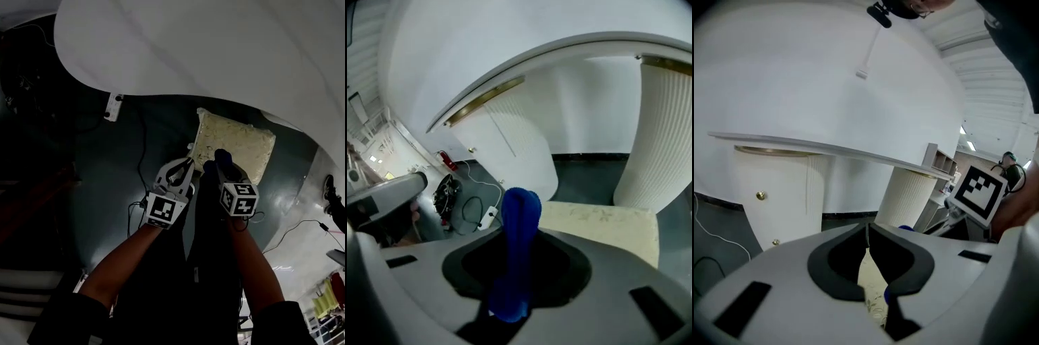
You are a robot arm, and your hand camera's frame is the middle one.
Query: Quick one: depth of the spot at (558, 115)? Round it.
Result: I'd say 64 centimetres.
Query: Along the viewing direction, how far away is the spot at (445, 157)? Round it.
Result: I'd estimate 176 centimetres.
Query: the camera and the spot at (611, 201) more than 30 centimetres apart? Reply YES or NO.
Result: YES
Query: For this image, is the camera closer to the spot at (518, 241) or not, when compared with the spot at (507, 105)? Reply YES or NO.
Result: YES
